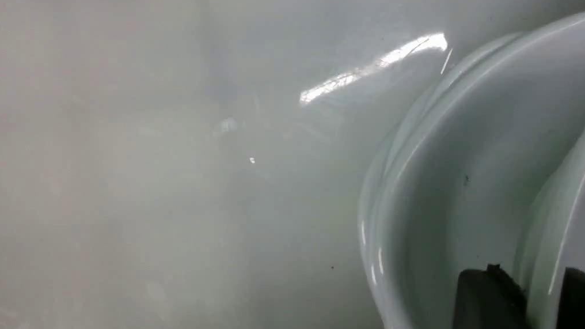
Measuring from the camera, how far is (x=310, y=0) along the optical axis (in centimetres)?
20.3

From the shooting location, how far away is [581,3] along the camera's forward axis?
208 mm

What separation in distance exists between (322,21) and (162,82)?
6.5cm

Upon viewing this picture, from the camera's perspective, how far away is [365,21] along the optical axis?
20.3 centimetres

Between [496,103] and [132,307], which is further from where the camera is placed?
[132,307]

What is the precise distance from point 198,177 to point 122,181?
2.7 cm

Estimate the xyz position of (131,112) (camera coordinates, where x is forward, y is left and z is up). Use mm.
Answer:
(191, 58, 19)

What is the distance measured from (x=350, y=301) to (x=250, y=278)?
0.04m

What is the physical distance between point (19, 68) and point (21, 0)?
0.93 inches

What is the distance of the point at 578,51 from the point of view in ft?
0.49

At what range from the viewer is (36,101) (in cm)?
18.7

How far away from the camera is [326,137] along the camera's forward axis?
7.84 inches

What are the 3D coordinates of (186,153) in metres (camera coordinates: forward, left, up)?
(0.193, 0.039, 0.004)

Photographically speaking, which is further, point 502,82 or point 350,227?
point 350,227

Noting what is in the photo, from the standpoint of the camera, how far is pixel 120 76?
0.628ft

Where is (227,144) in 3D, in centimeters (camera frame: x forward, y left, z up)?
(19.6, 2.4, 0.7)

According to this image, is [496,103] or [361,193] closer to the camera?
[496,103]

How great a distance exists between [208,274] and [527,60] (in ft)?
0.42

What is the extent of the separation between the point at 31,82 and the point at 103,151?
3.3 cm

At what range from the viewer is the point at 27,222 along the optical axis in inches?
7.26

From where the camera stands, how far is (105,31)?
192 mm
